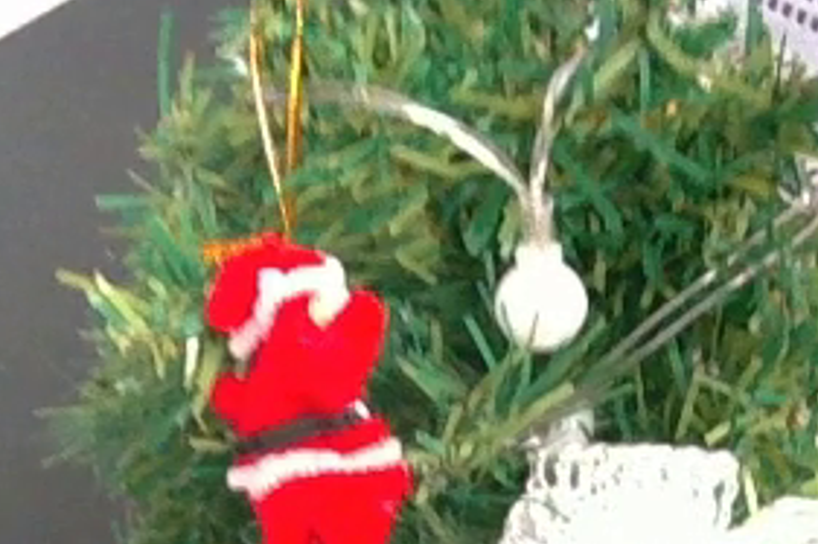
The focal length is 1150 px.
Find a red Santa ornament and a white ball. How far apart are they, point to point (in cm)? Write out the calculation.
Red Santa ornament: at (321, 469), depth ≈ 17.7 cm
White ball: at (542, 306), depth ≈ 18.8 cm
Gap in the image plane ≈ 4.4 cm
Depth gap = 18.8 - 17.7 = 1.1 cm
Total distance = √(gap in the image plane² + depth gap²) = √(4.4² + 1.1²) = 4.5 cm
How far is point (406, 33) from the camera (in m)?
0.189
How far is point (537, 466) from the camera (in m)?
0.196
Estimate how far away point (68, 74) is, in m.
0.690
